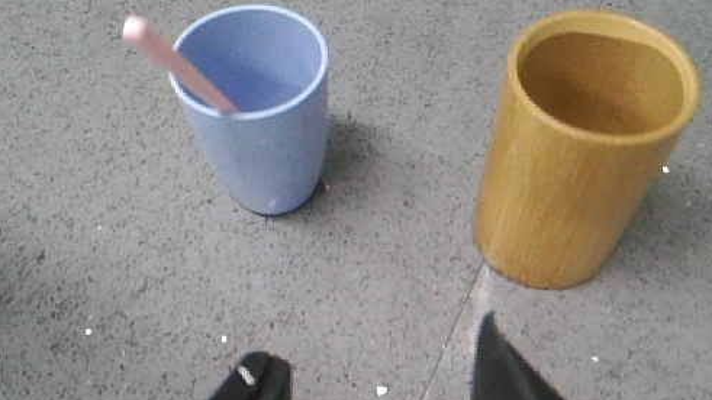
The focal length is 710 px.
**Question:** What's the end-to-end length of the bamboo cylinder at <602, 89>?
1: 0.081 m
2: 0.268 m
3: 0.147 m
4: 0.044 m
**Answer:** 3

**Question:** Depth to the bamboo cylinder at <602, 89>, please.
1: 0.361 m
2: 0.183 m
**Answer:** 1

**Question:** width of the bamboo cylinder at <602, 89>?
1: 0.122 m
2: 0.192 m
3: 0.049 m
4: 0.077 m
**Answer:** 4

